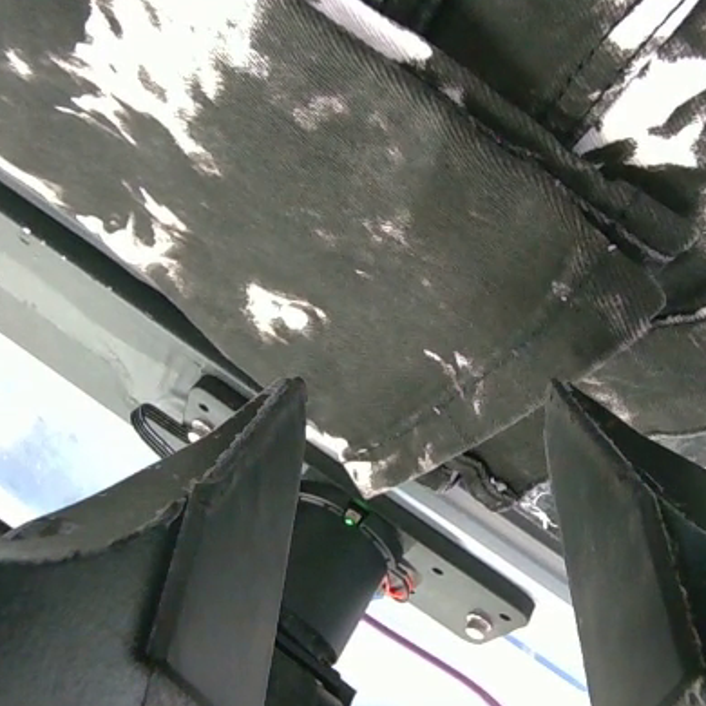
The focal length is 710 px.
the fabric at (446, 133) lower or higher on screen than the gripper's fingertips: higher
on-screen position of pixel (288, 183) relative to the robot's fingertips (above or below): above
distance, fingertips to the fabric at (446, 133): 5.4 cm
